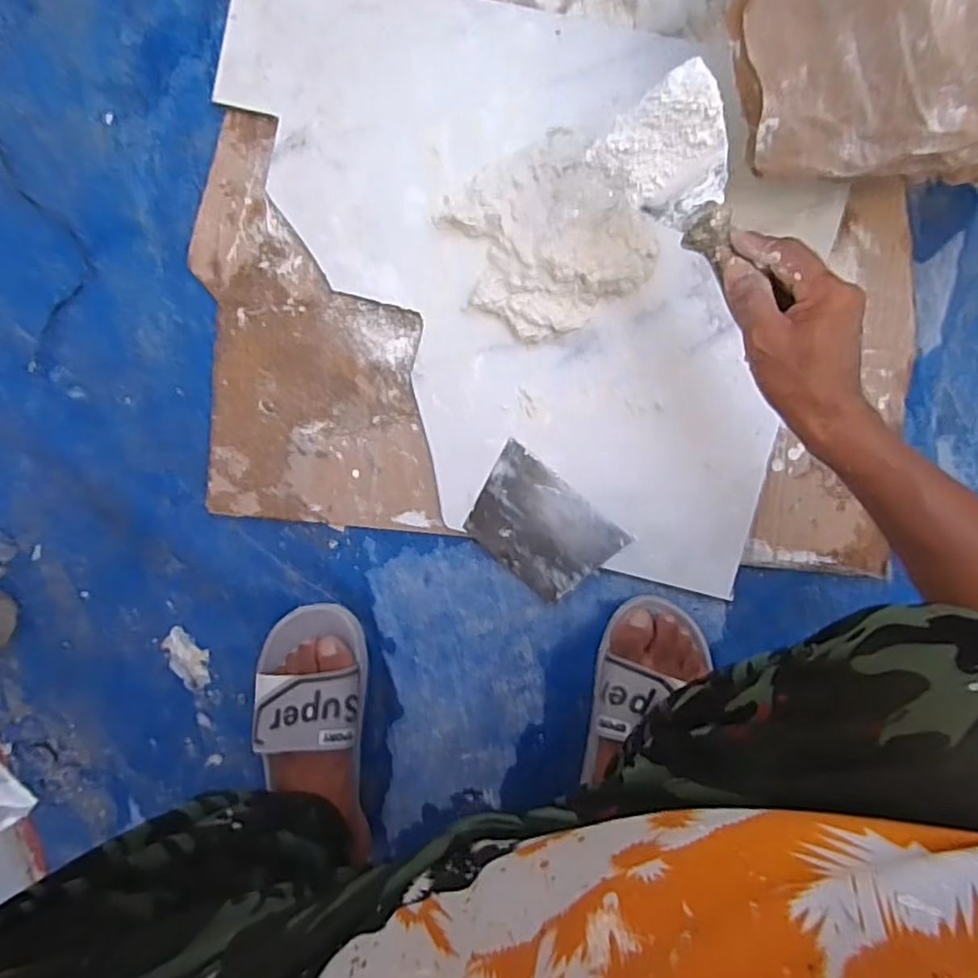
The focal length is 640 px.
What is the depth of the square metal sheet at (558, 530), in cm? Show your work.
Opposite edges: (500, 452), (619, 552)
Actual span ≈ 15.0 cm
Apparent span = √((619 − 500)² + (552 − 452)²) = 155 px
Distance = focal length × actual span / apparent span = 640 × 15.0 / 155 = 61.9 cm
